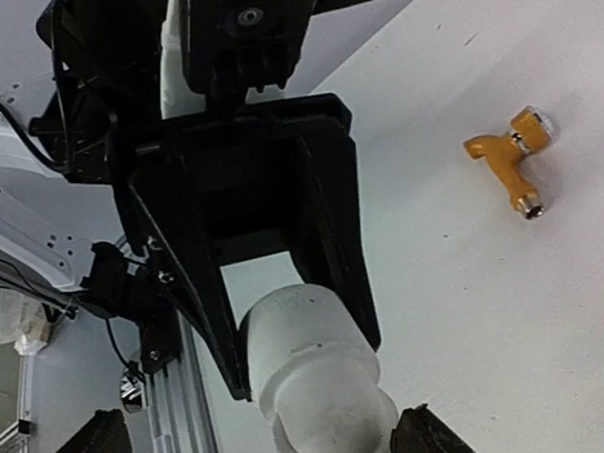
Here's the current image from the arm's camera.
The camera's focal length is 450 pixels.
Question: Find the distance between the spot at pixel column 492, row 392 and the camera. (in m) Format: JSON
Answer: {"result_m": 0.32}

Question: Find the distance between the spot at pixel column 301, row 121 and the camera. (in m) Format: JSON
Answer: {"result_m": 0.17}

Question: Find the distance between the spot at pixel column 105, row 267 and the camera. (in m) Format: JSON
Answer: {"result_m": 0.53}

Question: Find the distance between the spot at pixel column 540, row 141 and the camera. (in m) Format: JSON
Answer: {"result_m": 0.36}

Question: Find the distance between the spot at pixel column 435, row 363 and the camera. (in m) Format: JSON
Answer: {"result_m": 0.36}

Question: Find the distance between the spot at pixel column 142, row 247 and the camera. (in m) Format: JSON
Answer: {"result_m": 0.17}

